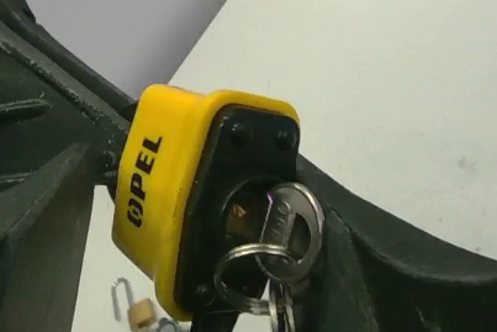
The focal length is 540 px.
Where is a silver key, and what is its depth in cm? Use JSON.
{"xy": [294, 201], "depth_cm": 11.2}
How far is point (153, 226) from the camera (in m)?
0.116
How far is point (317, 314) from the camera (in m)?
0.100
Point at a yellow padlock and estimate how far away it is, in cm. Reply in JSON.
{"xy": [176, 112], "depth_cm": 11.6}
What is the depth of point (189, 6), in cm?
95.8
